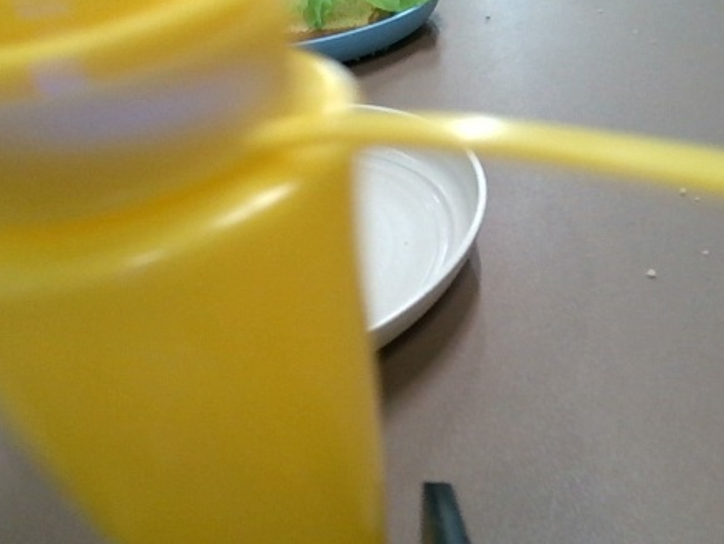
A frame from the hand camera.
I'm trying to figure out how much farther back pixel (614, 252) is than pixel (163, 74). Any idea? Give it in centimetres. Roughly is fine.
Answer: 16 centimetres.
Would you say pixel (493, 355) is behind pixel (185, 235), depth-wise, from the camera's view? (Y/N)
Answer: Y.
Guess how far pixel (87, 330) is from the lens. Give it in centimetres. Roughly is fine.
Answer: 7 centimetres.
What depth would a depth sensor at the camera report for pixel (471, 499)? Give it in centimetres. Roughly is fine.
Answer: 17 centimetres.
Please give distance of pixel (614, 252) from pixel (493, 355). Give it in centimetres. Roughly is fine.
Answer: 7 centimetres.
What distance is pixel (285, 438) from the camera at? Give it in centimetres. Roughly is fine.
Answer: 8 centimetres.
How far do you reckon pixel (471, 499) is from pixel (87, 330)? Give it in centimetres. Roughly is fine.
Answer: 13 centimetres.
